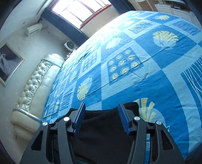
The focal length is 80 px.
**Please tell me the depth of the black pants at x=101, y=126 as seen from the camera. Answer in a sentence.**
Measured from the camera, the black pants at x=101, y=126 is 7.8 inches away.

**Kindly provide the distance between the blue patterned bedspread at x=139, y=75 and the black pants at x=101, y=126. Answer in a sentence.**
distance from the blue patterned bedspread at x=139, y=75 to the black pants at x=101, y=126 is roughly 7.4 inches

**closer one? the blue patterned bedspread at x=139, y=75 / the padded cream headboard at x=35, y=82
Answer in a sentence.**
Of the two, the blue patterned bedspread at x=139, y=75 and the padded cream headboard at x=35, y=82, the one nearest the camera is the blue patterned bedspread.

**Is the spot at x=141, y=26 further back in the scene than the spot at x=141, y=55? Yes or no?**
yes

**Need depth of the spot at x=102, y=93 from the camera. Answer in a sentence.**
Along the camera's viewing axis, the spot at x=102, y=93 is 11.5 inches out.

